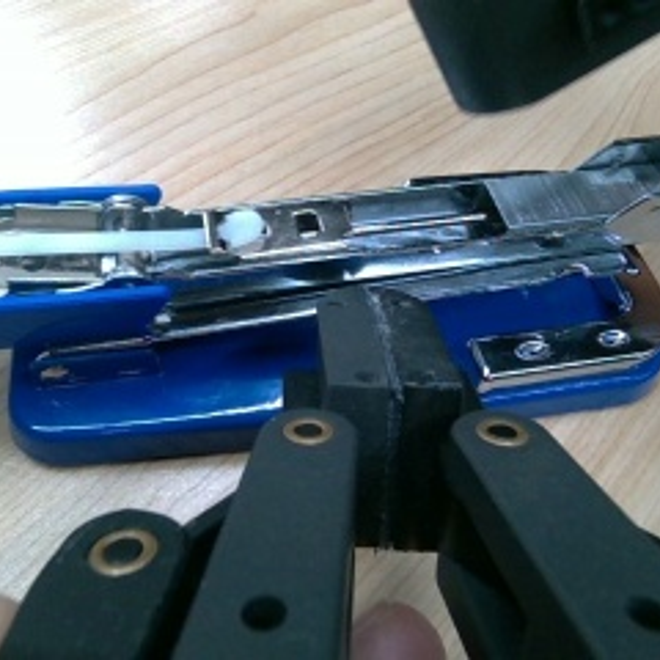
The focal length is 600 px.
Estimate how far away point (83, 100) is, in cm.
17.0
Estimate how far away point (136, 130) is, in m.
0.165
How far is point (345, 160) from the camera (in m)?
0.165
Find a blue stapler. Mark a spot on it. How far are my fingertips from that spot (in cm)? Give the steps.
Where the fingertips would meet: at (358, 369), depth: about 11.4 cm
Blue stapler: at (144, 298), depth: about 9.4 cm
Ahead = object depth - fingertip depth = 9.4 - 11.4 = -2.0 cm
Right of the fingertips: about -3.5 cm
Down from the fingertips: about -1.3 cm
Distance = sqrt(ahead^2 + right^2 + down^2) = sqrt((-2.0)^2 + (-3.5)^2 + (-1.3)^2) = 4.2 cm
